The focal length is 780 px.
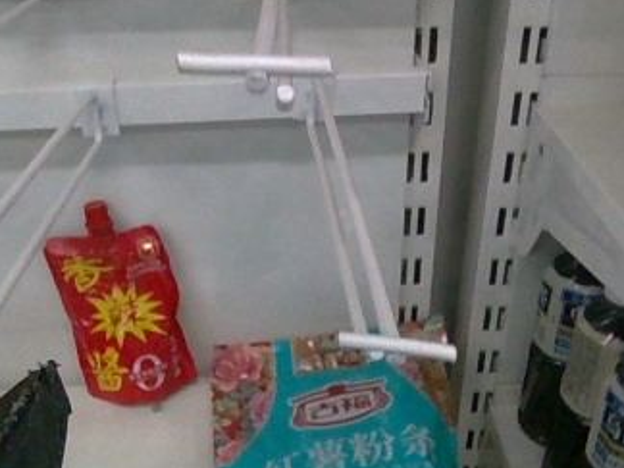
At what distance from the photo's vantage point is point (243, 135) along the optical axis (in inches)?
22.91

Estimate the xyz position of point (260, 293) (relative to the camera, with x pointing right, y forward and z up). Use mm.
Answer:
(-44, 660, -52)

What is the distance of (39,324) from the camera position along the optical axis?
2.156ft

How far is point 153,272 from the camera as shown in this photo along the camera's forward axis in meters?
0.622

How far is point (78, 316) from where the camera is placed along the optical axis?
63.3cm

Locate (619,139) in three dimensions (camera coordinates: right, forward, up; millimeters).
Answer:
(209, 528, 64)

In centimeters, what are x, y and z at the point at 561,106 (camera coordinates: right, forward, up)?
(18.7, 58.3, 9.5)

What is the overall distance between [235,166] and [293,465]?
0.225m

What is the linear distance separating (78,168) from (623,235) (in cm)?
38.1

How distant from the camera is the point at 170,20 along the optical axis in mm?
524

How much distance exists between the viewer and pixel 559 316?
2.024 ft

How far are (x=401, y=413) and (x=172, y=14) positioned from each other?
32.9 cm

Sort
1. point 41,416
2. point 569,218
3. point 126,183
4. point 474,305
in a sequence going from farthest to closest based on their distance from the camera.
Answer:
1. point 474,305
2. point 126,183
3. point 569,218
4. point 41,416

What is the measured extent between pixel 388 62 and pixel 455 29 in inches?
2.56

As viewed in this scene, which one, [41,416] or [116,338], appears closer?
[41,416]

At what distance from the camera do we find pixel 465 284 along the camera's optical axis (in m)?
0.674

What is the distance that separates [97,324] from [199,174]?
15.3cm

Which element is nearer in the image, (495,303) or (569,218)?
(569,218)

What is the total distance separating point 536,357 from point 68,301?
0.393m

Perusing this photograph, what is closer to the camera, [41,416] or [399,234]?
[41,416]

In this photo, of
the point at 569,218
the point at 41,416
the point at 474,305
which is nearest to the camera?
the point at 41,416

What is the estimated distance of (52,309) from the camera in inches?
25.56

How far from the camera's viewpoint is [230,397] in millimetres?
638
